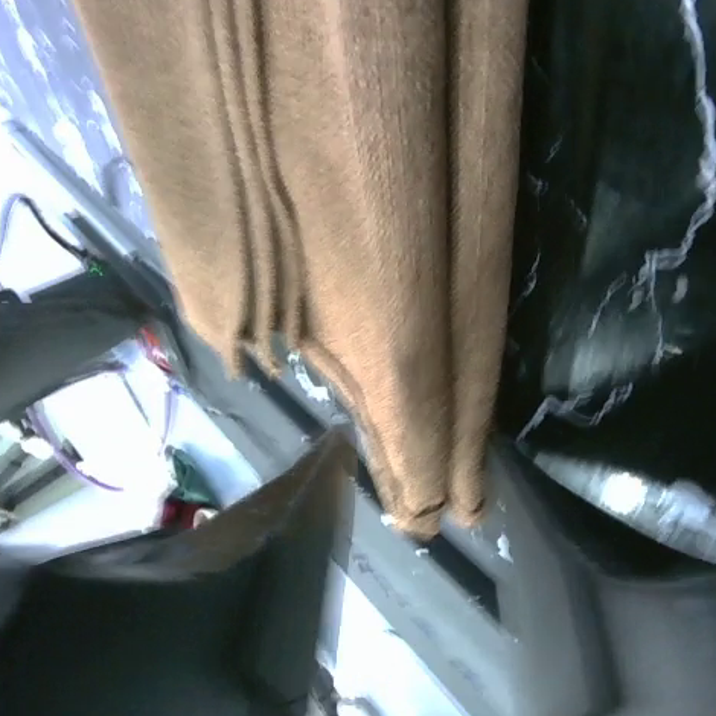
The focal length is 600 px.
Measured left/right from the fingertips, the fabric at 322,137 sits 2.1 cm left.
